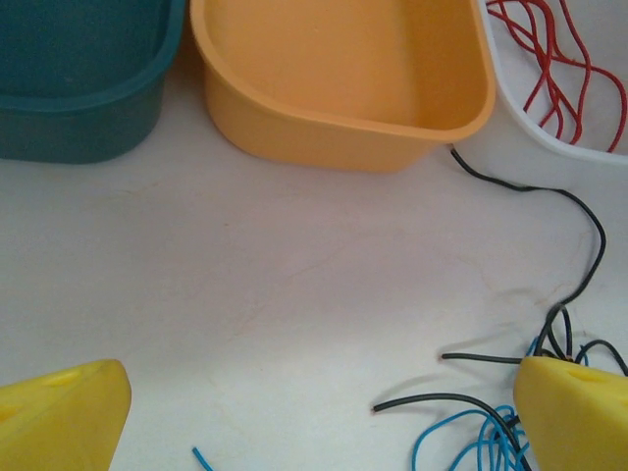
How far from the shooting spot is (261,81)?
0.787 feet

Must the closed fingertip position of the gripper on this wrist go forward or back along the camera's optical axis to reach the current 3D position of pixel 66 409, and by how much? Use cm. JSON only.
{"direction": "back", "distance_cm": 2.0}

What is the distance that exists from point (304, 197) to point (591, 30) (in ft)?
0.996

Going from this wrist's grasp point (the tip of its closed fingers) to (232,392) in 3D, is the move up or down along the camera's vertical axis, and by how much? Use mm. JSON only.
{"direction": "down", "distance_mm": 40}

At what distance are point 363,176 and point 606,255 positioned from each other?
20.9 cm

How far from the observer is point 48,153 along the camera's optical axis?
0.170 m

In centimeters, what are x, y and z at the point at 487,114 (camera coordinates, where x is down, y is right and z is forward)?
(-6.5, 9.3, 20.6)

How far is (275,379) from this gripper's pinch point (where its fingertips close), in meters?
0.106

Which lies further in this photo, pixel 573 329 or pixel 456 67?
pixel 573 329

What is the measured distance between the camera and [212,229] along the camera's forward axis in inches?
8.03

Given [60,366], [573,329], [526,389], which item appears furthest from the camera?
[573,329]

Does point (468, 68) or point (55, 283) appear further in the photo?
point (468, 68)

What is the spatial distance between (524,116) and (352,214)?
0.365ft

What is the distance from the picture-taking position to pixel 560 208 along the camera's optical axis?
0.972 feet

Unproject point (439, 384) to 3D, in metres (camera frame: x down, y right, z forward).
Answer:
(0.084, 0.070, 0.217)

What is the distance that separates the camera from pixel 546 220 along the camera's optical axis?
0.940 ft

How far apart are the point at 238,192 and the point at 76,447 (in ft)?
0.506

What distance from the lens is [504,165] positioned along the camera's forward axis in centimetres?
25.3

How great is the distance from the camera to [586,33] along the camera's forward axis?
33.1 cm

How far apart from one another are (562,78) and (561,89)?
0.039 feet

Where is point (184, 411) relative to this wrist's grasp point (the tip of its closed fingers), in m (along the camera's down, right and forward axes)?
(0.045, -0.060, 0.080)

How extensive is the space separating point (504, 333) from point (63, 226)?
0.840 feet

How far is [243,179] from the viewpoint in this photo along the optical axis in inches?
8.62

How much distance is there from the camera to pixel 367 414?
199 mm

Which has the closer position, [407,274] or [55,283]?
[55,283]

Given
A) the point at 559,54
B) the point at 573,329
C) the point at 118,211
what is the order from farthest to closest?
the point at 559,54, the point at 573,329, the point at 118,211

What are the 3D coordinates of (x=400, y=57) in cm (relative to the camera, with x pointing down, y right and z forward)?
(-13.2, 6.4, 28.5)
